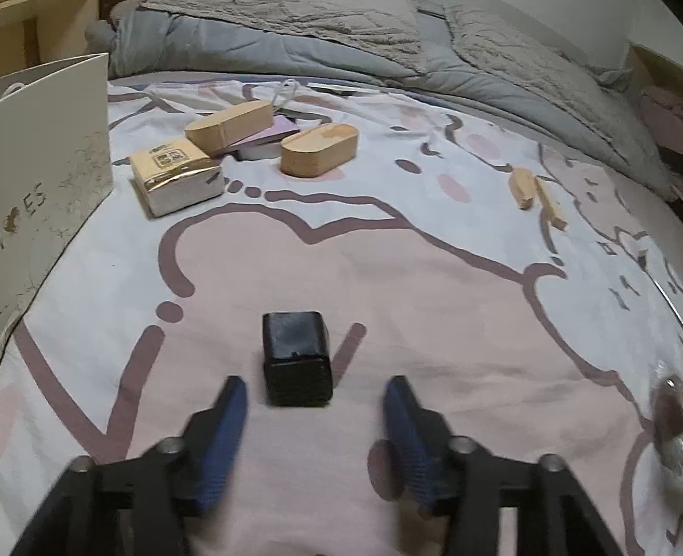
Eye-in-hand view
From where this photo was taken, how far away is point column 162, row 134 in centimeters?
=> About 27.5 cm
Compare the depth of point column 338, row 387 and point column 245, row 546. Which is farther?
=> Point column 338, row 387
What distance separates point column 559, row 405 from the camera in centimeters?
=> About 12.6 cm
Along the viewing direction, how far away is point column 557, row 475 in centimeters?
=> About 5.7 cm
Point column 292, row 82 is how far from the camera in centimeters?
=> About 36.3 cm
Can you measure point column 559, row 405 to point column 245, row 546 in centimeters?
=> About 15.4 cm
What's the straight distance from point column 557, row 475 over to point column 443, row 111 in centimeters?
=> About 44.5 cm
